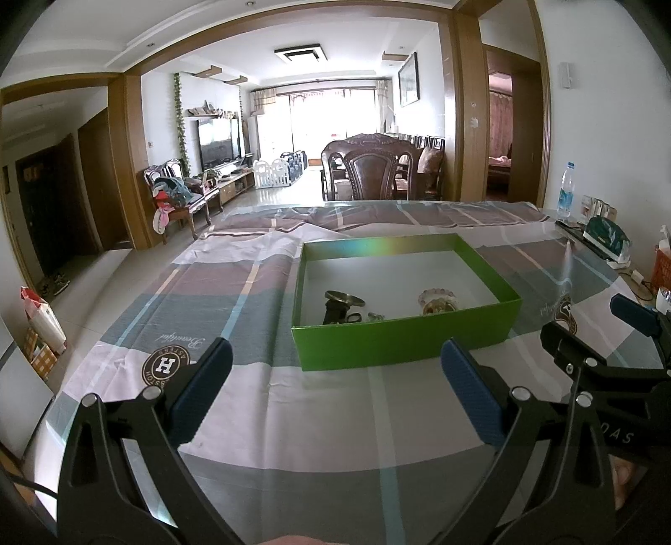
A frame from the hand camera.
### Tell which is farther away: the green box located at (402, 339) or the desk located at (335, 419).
the green box

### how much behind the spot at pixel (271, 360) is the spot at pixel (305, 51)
273.9 cm

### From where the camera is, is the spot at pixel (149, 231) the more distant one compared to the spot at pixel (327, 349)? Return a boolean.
true

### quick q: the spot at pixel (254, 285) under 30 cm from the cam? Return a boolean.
false

